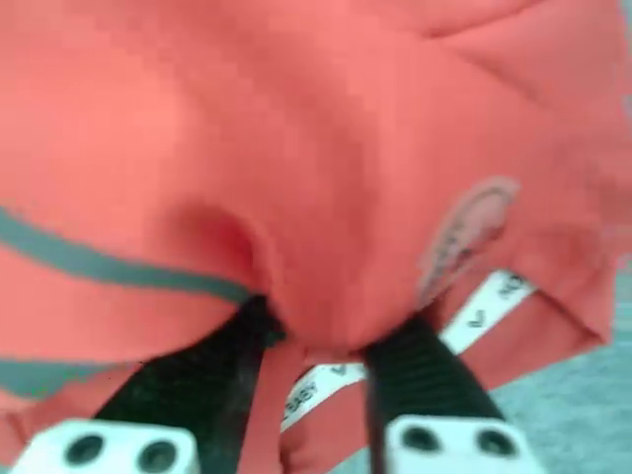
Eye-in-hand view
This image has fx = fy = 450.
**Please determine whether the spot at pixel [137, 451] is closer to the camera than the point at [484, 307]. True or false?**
true

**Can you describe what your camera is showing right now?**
A close, blurry view of my gripper's two dark fingers at a bunched-up piece of red fabric, which has grey-green stripes and white strips with black lettering.

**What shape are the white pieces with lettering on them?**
They are long, narrow strips.

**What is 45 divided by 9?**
45 divided by 9 is 5.

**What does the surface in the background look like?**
It's a greyish blue-green surface, though I can only see a little of it at the right.

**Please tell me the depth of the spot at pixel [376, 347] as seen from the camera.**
Depth: 10.3 centimetres.

